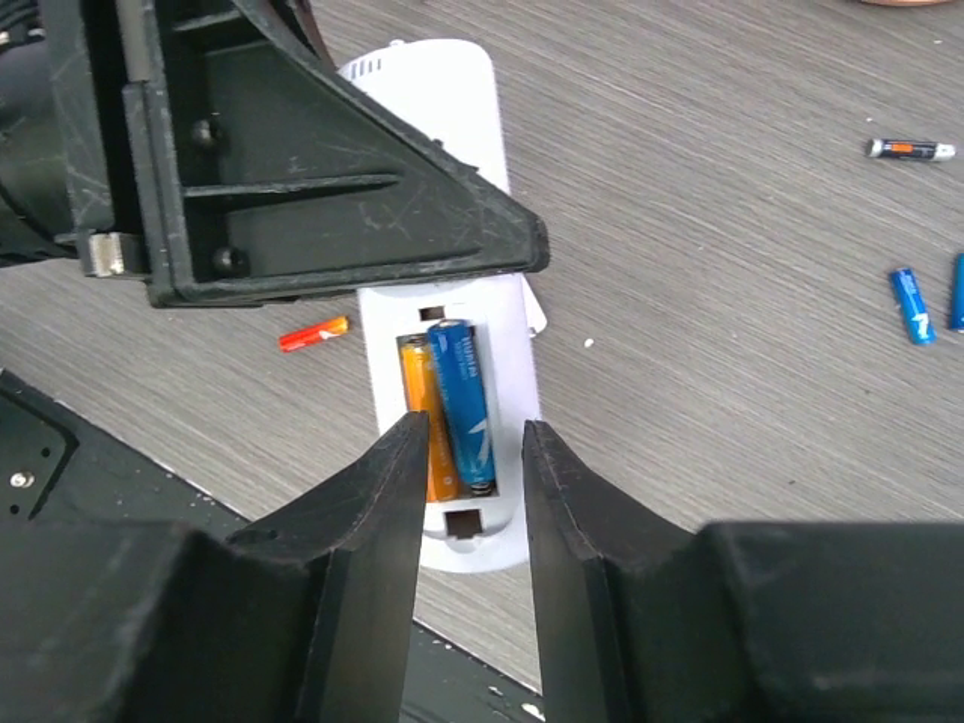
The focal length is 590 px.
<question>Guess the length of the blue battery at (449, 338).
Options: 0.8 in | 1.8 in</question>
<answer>1.8 in</answer>
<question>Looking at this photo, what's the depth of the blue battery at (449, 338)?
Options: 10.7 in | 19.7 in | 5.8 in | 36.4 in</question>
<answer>5.8 in</answer>
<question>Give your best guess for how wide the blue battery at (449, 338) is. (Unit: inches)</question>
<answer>0.4 in</answer>
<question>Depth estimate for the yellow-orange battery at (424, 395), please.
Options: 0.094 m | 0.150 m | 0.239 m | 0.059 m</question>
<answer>0.150 m</answer>
